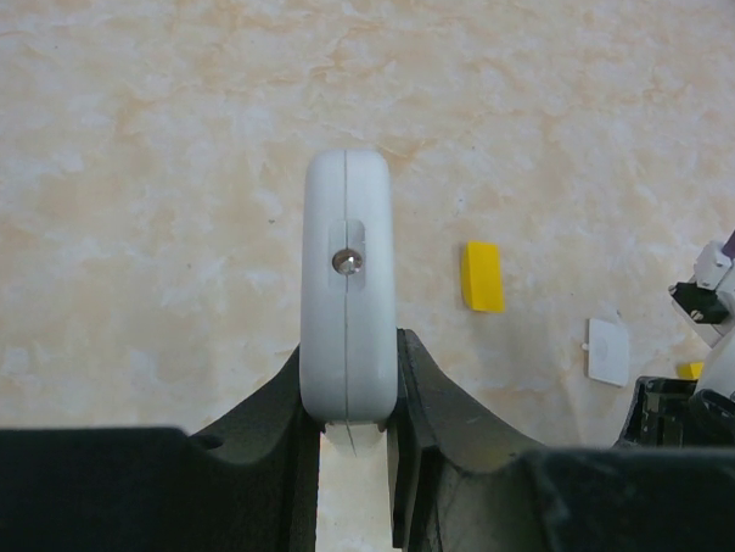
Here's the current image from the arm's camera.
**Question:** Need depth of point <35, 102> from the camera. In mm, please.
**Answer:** 342 mm

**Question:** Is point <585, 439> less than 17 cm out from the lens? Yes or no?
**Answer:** No

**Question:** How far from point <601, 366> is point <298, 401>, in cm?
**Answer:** 36.3 cm

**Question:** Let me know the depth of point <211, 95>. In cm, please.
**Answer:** 38.4 cm

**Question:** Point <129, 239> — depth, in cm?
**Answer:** 33.0 cm

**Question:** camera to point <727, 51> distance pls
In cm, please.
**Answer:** 61.5 cm

